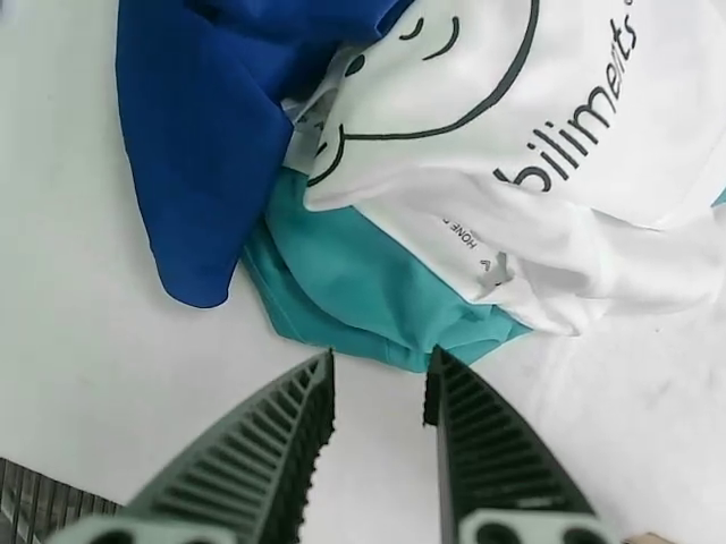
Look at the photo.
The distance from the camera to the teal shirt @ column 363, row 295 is 24 cm.
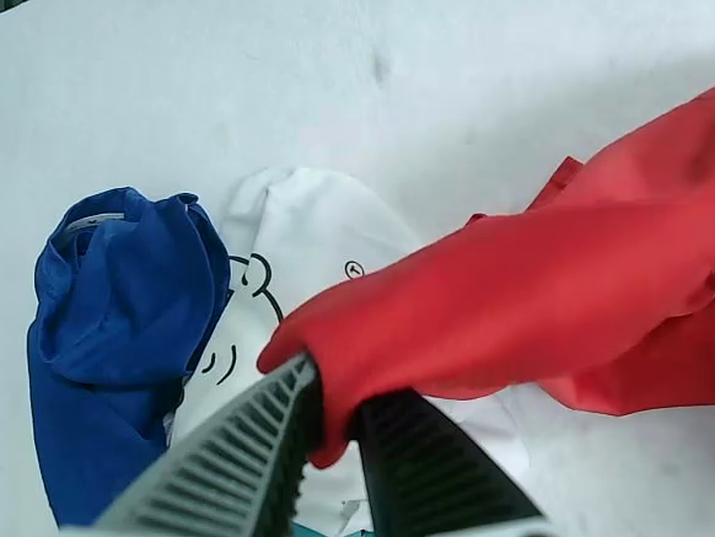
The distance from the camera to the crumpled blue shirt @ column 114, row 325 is 33 cm.
